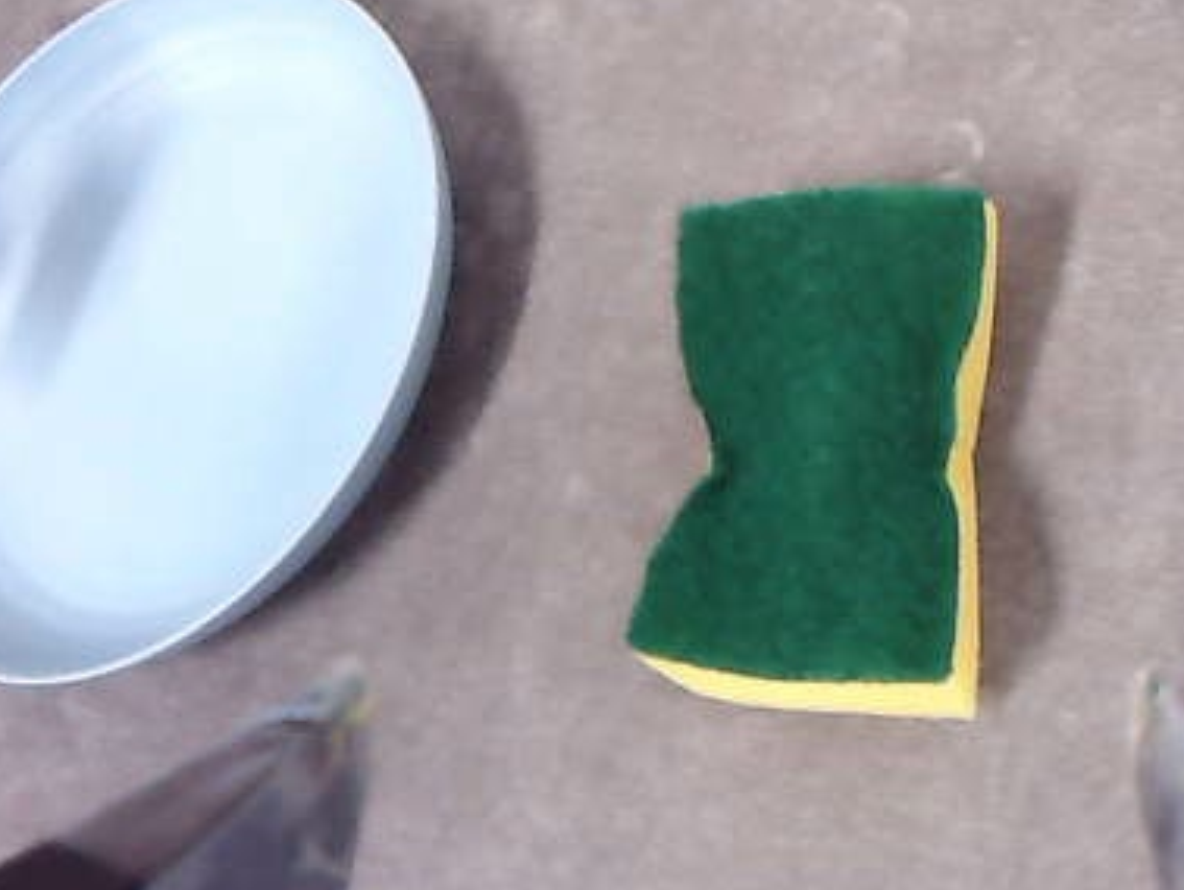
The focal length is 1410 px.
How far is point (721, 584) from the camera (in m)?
0.276
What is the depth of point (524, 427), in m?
0.344
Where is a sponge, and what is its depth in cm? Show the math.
Pixel: (819, 455)
Edge pixels: (801, 708), (826, 189)
Apparent size = √((826 − 801)² + (708 − 189)²) = 520 px
Actual size ≈ 10.4 cm
Depth = focal length × actual size / apparent size = 1410 × 10.4 / 520 = 28.2 cm
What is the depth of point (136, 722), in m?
0.365
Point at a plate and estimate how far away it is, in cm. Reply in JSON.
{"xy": [155, 314], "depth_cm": 40.0}
